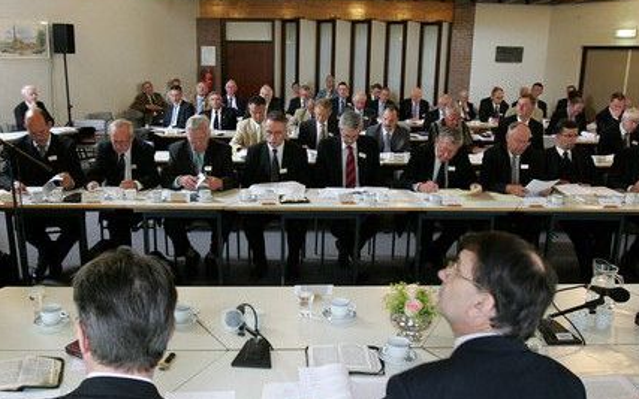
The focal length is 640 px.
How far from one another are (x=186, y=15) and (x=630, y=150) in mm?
10081

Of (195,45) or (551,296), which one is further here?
(195,45)

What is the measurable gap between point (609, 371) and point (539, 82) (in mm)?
13102

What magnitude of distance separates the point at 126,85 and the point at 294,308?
388 inches

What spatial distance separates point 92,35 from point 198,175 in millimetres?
6173

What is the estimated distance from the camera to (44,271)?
5043 mm

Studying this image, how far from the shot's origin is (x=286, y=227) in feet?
17.6

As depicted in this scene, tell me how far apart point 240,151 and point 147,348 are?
614cm

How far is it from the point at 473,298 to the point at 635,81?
12.2m

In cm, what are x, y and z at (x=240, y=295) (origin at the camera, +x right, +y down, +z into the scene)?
(-36, 44, 288)

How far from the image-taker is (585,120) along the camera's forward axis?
1261cm

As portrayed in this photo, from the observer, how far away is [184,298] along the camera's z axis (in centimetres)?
280

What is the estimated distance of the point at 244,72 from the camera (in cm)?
1425

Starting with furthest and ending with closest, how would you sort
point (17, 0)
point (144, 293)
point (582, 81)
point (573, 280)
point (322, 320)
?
1. point (582, 81)
2. point (17, 0)
3. point (573, 280)
4. point (322, 320)
5. point (144, 293)

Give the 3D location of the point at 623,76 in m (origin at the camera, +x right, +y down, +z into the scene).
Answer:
(5.77, -2.32, 12.37)

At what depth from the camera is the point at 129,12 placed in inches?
455

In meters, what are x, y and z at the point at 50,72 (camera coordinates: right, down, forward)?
(-4.09, -1.92, 9.65)

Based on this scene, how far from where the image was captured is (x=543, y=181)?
5436 millimetres

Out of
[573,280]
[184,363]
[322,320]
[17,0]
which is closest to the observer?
[184,363]

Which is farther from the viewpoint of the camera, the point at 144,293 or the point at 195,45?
the point at 195,45

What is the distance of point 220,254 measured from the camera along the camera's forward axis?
187 inches

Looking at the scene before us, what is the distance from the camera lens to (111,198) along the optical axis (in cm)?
475

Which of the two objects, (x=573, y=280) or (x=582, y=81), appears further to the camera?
(x=582, y=81)
